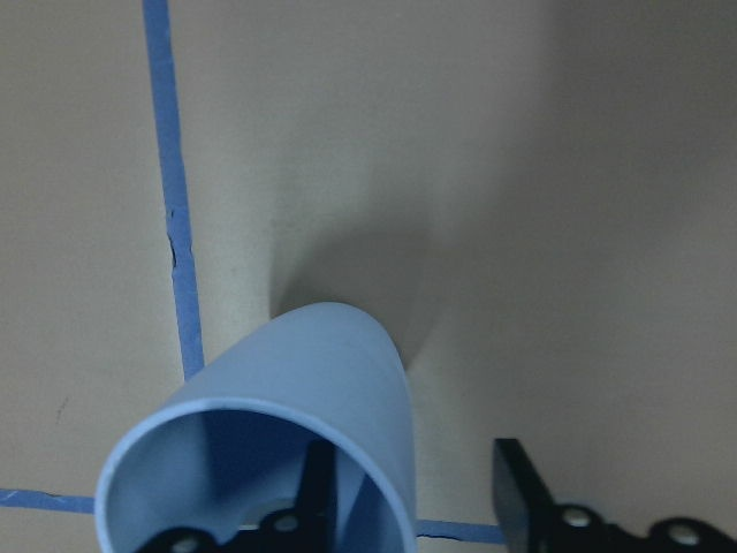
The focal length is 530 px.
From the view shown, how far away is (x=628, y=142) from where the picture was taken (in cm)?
19.0

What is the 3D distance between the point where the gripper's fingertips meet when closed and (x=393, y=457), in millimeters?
41

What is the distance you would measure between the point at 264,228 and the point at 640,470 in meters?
0.19

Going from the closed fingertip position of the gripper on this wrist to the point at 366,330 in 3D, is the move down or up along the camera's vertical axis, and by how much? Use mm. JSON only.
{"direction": "up", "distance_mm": 39}

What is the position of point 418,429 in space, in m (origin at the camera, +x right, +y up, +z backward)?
(0.020, -0.065, -0.231)

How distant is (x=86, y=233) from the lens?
224 millimetres

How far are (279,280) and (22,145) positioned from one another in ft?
0.39

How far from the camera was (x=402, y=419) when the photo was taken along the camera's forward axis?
0.519ft

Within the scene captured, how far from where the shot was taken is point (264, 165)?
20.7 cm

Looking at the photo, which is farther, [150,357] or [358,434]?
[150,357]

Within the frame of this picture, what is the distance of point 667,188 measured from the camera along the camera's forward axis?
0.632ft

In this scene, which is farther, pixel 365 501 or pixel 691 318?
pixel 691 318

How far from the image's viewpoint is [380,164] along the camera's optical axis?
0.20m

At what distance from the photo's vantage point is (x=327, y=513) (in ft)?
0.39

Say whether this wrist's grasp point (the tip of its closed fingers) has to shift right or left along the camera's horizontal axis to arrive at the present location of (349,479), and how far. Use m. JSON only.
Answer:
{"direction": "left", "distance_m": 0.020}

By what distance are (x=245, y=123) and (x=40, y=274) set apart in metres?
0.12

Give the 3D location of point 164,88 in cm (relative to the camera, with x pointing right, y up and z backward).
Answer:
(-7.9, 7.3, -20.4)

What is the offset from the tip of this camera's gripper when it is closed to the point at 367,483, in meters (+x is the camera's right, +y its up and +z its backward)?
(-0.014, -0.009, -0.014)

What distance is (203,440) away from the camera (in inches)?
6.83

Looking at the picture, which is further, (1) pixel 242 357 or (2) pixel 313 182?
(2) pixel 313 182

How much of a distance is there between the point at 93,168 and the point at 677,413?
256mm

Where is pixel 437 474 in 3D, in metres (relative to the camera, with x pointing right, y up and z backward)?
(0.029, -0.086, -0.236)

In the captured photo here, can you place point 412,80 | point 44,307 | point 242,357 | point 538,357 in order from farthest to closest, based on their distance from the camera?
point 44,307
point 538,357
point 412,80
point 242,357

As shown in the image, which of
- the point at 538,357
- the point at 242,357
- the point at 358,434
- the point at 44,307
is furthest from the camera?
the point at 44,307

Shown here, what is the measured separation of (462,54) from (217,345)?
0.15 m

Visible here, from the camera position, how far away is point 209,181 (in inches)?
8.34

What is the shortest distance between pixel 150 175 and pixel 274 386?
132 millimetres
